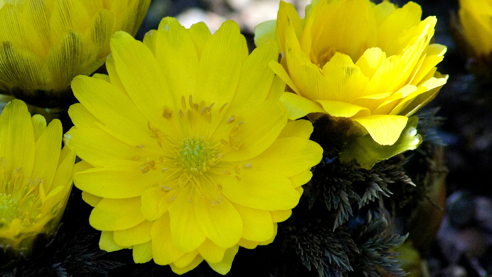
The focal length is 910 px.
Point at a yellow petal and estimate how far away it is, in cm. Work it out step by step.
Pixel: (142, 77)
Endpoints: (117, 31), (167, 127)
Size in pixels = sqrt((167 - 117)^2 + (127 - 31)^2) = 108 px
Actual size: about 1.8 cm
Distance = focal length * actual size / size in pixels = 910 * 1.8 / 108 = 15.2 cm
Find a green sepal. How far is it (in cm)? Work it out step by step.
Pixel: (379, 152)
Endpoints: (340, 160), (420, 135)
Size in pixels = sqrt((420 - 340)^2 + (160 - 135)^2) = 84 px
Actual size: about 1.4 cm
Distance = focal length * actual size / size in pixels = 910 * 1.4 / 84 = 15.2 cm
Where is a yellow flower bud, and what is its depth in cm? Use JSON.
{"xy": [44, 5], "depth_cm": 15.1}
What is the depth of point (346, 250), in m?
0.15
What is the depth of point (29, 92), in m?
0.16
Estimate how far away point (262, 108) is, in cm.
15.0
